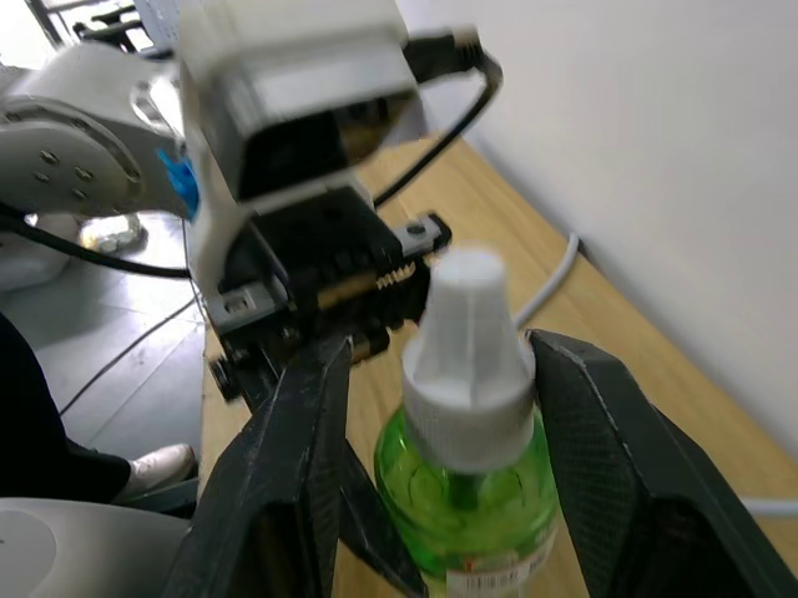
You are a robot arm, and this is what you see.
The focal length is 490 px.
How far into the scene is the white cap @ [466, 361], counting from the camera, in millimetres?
87 mm
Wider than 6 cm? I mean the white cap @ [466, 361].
nope
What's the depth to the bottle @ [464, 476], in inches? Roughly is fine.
4 in
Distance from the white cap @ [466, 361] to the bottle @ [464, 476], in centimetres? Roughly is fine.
3 cm
